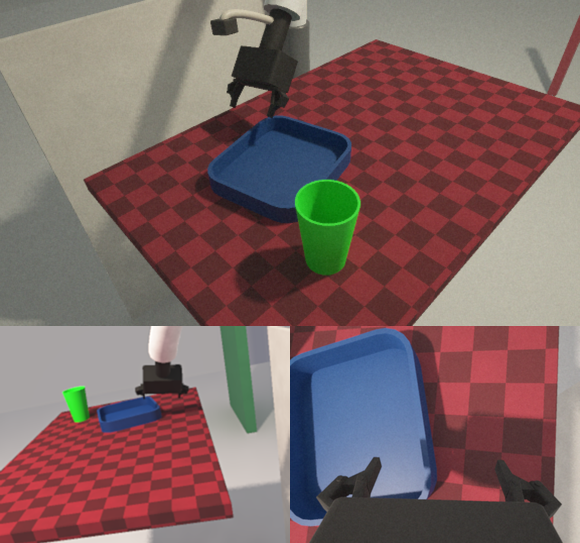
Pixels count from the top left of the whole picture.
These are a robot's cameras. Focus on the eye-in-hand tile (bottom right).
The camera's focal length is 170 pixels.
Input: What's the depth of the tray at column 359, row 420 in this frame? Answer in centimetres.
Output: 21.9 centimetres
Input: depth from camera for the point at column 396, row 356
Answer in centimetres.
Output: 21.7 centimetres
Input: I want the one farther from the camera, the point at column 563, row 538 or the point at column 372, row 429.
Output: the point at column 563, row 538
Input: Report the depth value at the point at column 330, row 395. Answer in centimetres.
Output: 23.2 centimetres
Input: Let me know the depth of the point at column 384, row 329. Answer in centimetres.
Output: 19.1 centimetres
